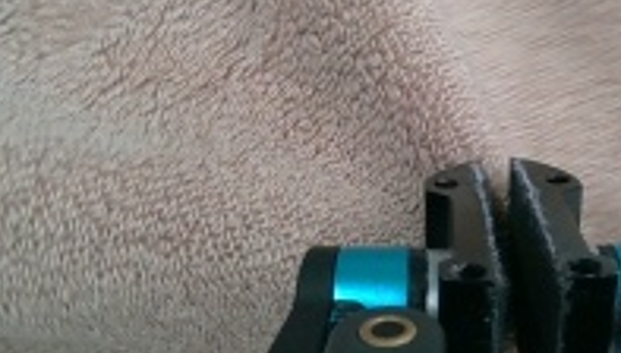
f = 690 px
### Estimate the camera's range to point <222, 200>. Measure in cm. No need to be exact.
15

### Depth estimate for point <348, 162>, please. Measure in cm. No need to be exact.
15

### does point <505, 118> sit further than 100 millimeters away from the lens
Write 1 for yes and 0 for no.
1

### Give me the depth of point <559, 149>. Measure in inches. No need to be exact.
7

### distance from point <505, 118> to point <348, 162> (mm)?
54

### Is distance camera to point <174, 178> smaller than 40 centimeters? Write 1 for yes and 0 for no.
1

